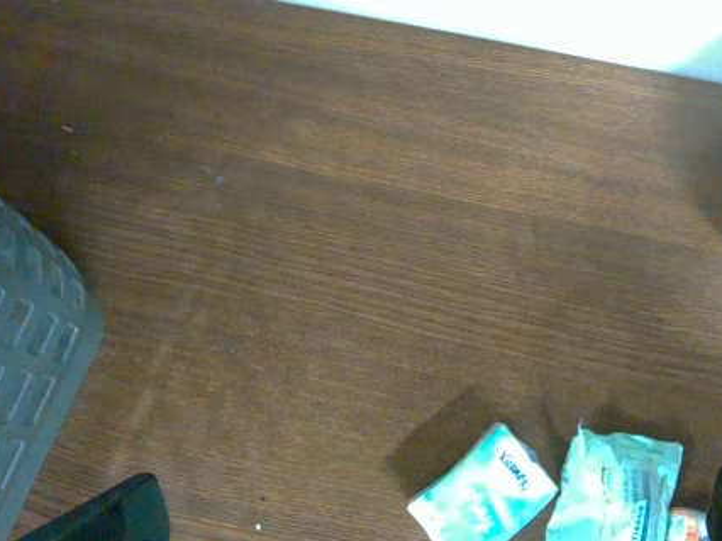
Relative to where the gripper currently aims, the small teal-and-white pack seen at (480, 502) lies 2.2 cm right and 16.8 cm down.
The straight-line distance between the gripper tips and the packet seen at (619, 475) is 25.0 cm.
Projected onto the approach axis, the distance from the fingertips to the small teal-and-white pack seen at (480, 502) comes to 16.4 cm.
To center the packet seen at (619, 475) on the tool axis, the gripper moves 10.2 cm right and 15.3 cm down.
